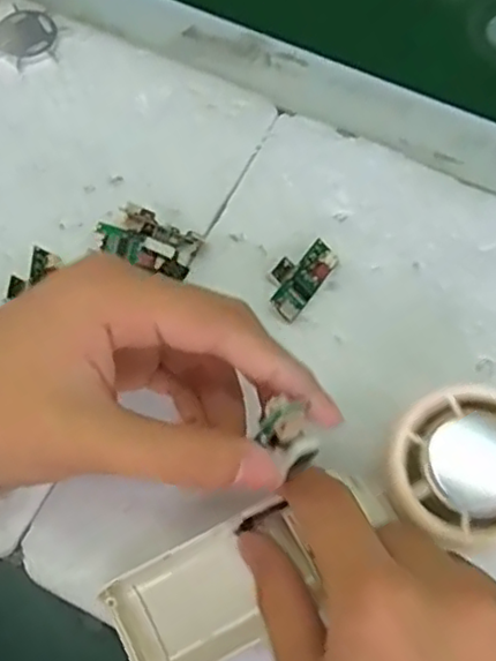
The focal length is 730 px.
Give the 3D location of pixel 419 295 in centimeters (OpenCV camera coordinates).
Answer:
(7.7, -1.5, 33.1)

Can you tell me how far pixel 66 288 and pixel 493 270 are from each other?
7.82 inches

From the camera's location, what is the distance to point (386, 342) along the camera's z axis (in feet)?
1.05

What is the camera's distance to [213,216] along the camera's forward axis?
1.123ft

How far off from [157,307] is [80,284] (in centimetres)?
2.6

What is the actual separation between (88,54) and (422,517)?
0.28 metres

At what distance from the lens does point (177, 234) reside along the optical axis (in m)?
0.32

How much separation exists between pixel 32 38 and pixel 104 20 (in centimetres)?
5.0

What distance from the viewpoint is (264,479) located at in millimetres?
233

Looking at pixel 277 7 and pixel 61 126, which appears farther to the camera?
pixel 277 7

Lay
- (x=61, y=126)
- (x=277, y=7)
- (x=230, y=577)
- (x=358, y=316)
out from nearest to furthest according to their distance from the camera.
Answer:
(x=230, y=577)
(x=358, y=316)
(x=61, y=126)
(x=277, y=7)

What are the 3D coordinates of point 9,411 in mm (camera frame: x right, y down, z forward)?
(-70, 24, 209)

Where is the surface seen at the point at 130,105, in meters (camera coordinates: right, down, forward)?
(-0.057, -0.109, 0.360)

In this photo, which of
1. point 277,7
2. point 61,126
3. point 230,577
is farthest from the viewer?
point 277,7

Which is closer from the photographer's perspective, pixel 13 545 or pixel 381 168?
pixel 13 545

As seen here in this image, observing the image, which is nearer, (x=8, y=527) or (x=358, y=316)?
(x=8, y=527)

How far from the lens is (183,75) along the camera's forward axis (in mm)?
370

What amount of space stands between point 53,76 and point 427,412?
0.834 feet

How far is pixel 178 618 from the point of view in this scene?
0.856 feet

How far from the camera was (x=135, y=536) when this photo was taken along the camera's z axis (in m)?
0.28

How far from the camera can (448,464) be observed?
24.3cm

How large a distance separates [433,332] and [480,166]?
0.10 metres

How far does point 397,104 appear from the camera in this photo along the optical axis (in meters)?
0.38
